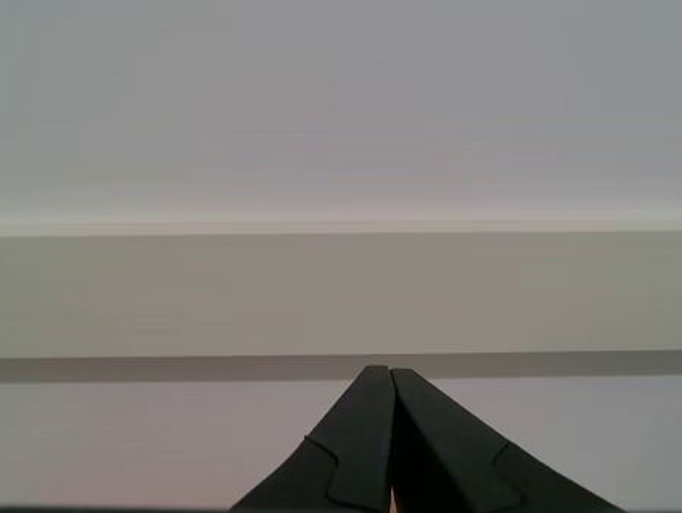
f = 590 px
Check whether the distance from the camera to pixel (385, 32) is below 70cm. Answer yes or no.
Yes

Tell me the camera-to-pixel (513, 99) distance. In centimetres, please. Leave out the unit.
41.3

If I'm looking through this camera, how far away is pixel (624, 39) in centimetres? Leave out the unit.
40.0

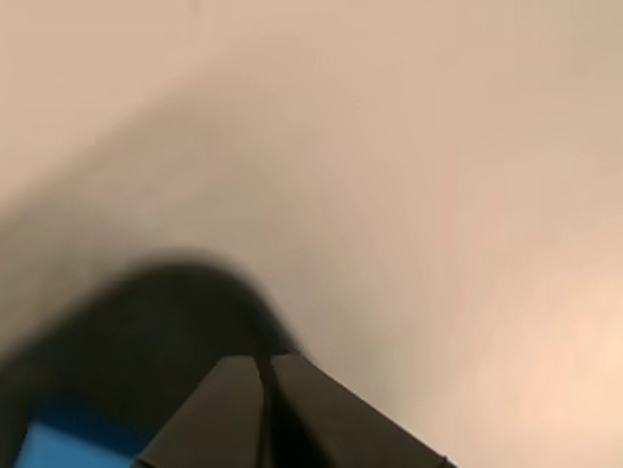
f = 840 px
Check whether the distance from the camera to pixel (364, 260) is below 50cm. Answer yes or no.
Yes

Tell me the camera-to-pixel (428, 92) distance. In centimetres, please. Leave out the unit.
30.9

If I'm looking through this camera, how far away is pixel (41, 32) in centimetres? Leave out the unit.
26.3

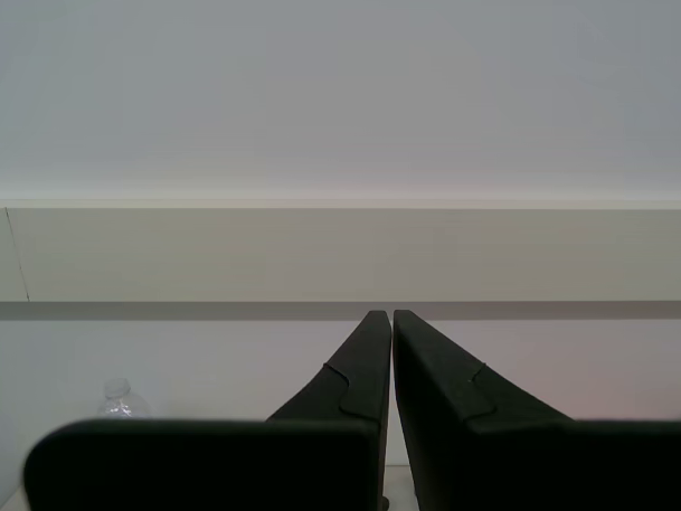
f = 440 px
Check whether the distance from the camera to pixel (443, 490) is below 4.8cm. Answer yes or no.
No

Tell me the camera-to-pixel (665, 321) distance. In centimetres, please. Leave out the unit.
50.6

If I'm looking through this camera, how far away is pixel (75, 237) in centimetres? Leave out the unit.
45.8

